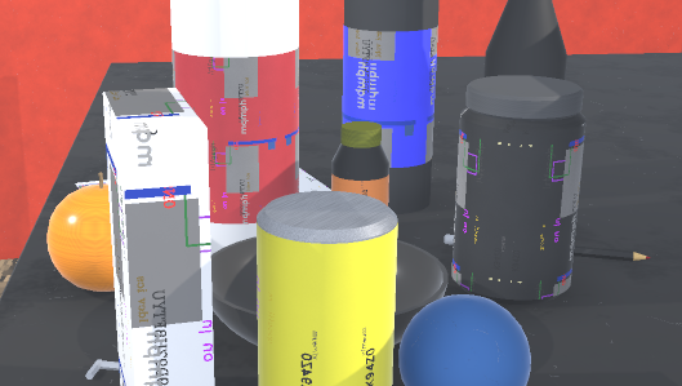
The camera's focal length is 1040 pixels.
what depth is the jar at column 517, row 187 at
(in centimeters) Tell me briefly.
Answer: Around 66 cm.
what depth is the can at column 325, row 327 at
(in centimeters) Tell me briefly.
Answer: Around 47 cm.
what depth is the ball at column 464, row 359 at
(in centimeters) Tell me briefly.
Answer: Around 51 cm.
